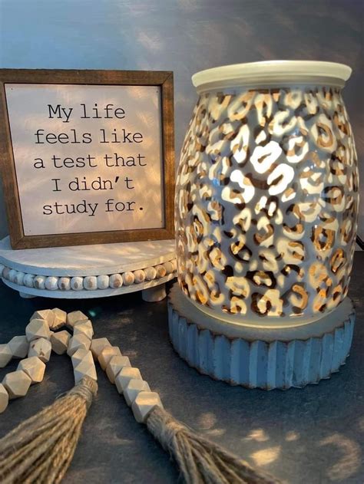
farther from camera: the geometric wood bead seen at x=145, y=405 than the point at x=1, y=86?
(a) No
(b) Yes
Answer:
(a) No
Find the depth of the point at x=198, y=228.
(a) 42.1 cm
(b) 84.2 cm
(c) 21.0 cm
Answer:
(a) 42.1 cm
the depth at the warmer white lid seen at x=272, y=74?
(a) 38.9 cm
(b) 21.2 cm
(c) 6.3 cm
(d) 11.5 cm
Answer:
(a) 38.9 cm
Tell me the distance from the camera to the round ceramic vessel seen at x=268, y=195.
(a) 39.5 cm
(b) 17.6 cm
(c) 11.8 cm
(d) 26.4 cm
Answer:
(a) 39.5 cm
